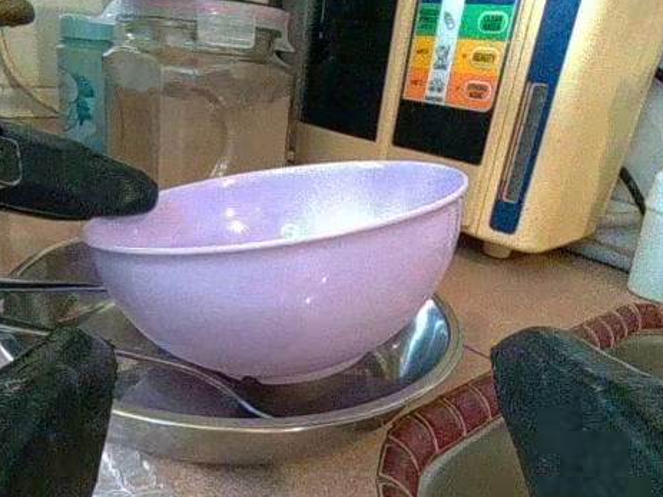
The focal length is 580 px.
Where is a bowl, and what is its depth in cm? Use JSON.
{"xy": [277, 274], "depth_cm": 16.4}
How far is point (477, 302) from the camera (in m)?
0.338
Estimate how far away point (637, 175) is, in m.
0.442
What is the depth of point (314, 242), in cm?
16.0
